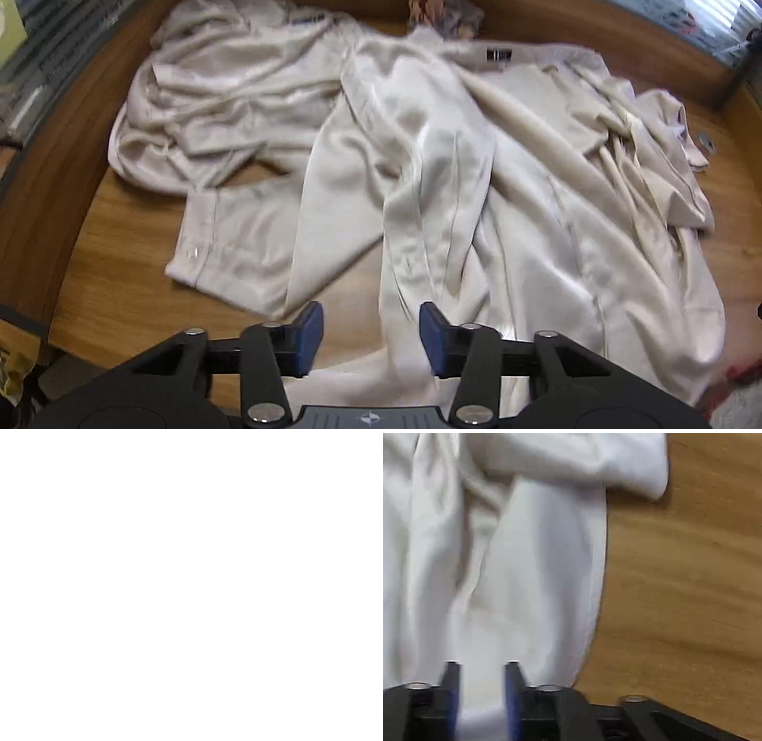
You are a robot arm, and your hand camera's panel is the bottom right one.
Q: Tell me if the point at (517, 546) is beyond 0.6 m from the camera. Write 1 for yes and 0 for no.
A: 0
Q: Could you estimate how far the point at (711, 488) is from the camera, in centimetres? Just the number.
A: 31.2
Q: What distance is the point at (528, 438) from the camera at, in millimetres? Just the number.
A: 306
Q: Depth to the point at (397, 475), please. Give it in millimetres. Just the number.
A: 300
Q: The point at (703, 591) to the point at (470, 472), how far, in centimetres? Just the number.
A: 20.7
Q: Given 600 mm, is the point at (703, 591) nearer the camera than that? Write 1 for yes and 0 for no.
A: 1
